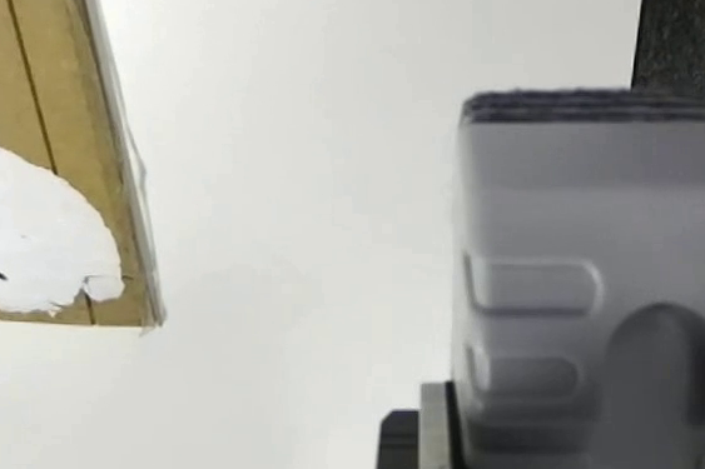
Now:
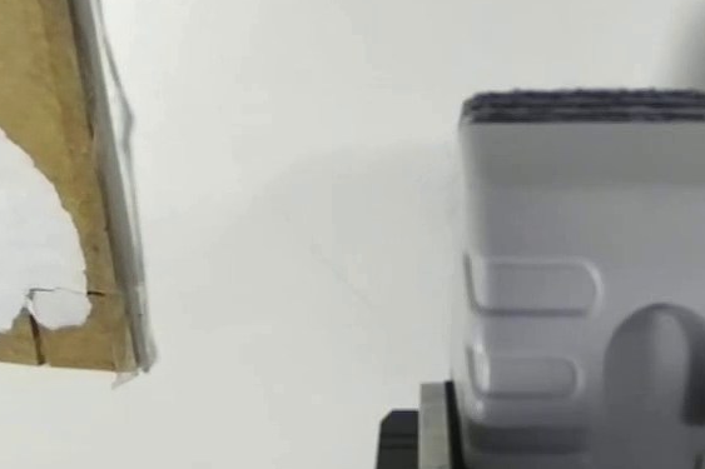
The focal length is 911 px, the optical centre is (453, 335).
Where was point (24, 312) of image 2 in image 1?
[81, 291]
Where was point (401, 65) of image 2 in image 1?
[302, 135]
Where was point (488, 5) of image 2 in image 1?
[348, 101]
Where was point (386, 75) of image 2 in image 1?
[294, 141]
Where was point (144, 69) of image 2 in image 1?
[151, 143]
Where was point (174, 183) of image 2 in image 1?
[172, 208]
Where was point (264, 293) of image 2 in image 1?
[232, 272]
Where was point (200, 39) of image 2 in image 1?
[184, 125]
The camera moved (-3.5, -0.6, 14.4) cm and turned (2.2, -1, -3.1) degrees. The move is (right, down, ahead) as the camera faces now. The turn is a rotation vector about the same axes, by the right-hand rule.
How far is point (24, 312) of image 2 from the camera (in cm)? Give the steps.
In image 1: (81, 291)
Lens distortion: small
Corrected for the turn = (81, 291) rotated by (-2.2, 1, 3.1) degrees = (102, 307)
Parallax in x = 102 - 24 = 78 px
Pixels from centre = 102 - 453 = -351 px
Depth = (focal length · move right - pixels from centre · move ahead) / parallax = (911 · (-3.5) - (-351) · 14.4) / 78 = (-3188.5 - (-5054.4)) / 78 = 1865.9 / 78 = 23.9 cm
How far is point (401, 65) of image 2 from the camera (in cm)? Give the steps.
In image 1: (302, 135)
Lens distortion: small
Corrected for the turn = (302, 135) rotated by (-2.2, 1, 3.1) degrees = (329, 164)
Parallax in y = 164 - 65 = 99 px
Pixels from centre = 164 - 335 = -171 px
Depth = (focal length · move down - pixels from centre · move ahead) / parallax = (911 · (-0.6) - (-171) · 14.4) / 99 = (-546.6 - (-2462.4)) / 99 = 1915.8 / 99 = 19.4 cm
